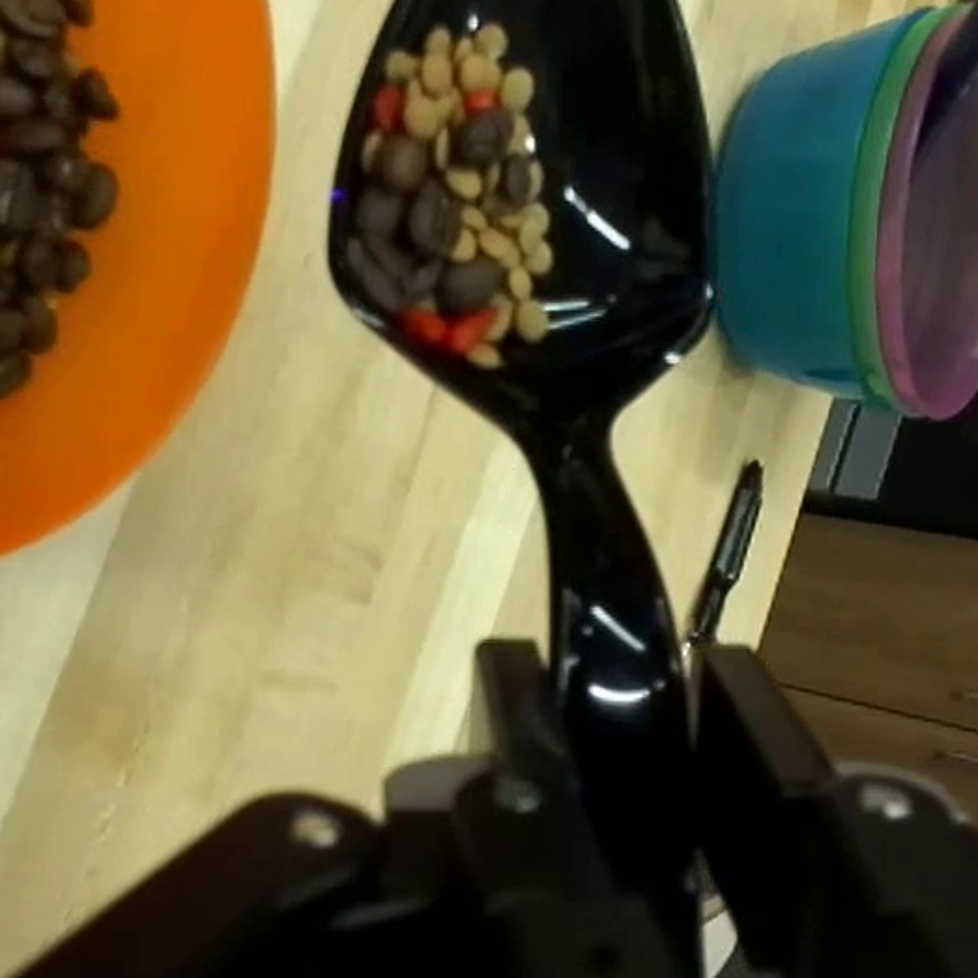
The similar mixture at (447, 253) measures 2.3 centimetres across.
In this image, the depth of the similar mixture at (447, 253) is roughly 16.8 centimetres.
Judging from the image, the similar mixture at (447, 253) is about 3.9 centimetres long.
